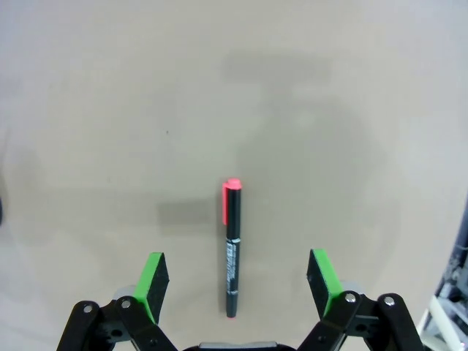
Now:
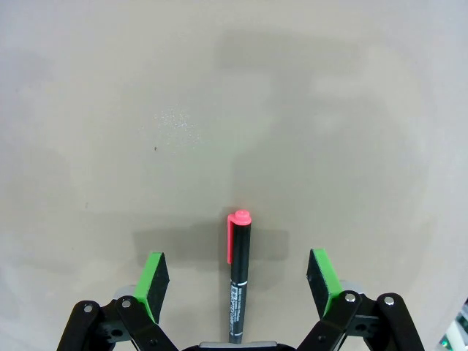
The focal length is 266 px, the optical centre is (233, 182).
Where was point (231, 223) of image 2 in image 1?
[225, 189]
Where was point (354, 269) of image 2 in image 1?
[327, 231]
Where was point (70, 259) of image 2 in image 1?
[91, 230]
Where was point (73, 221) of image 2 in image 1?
[97, 195]
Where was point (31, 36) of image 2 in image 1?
[65, 45]
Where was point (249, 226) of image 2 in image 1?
[240, 190]
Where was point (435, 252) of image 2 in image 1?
[400, 220]
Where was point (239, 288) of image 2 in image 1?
[234, 245]
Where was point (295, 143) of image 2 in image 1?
[271, 128]
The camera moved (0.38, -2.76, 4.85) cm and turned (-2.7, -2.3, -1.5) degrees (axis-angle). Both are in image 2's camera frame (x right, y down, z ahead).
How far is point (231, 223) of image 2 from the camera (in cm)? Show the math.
Same point in image 1: (225, 189)
Lens distortion: small
With the camera's turn undone = (225, 189) rotated by (2.7, 2.3, 1.5) degrees = (236, 176)
Disparity in y = 176 − 223 = -47 px
Pixels from centre = 176 − 182 = -6 px
Depth = (focal length × move down − pixels from centre × move ahead) ÷ disparity = (266 × (-2.76) − (-6) × 4.85) ÷ (-47) = (-734.16 − (-29.1)) ÷ (-47) = -705.06 ÷ (-47) = 15.0 cm
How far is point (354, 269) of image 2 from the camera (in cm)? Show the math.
Same point in image 1: (327, 231)
Lens distortion: too large to triangulate
Estimated depth ≈ 17.2 cm
